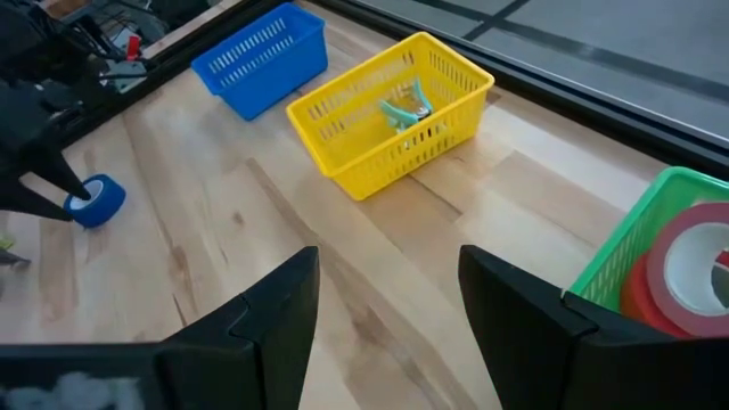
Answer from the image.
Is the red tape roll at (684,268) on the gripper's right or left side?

That's right.

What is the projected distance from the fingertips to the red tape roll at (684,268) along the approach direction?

Roughly 66 millimetres ahead of the tips.

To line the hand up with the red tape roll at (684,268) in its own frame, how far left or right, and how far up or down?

The gripper should go 152 millimetres to the right and 40 millimetres down.

